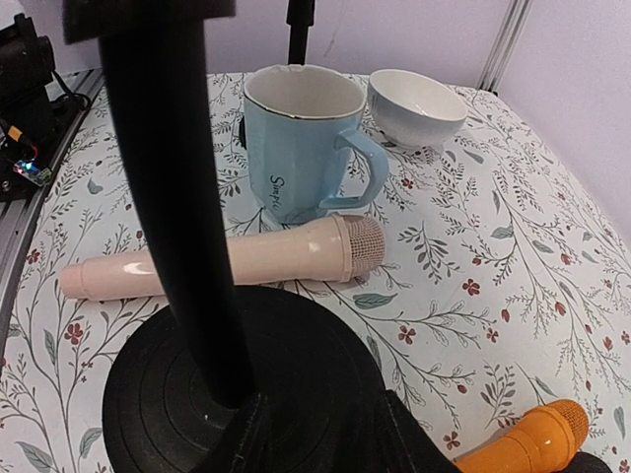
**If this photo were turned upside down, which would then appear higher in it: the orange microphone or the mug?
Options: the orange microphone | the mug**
the orange microphone

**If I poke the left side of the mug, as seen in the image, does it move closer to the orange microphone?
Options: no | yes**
yes

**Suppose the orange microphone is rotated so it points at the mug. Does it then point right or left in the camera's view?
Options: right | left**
left

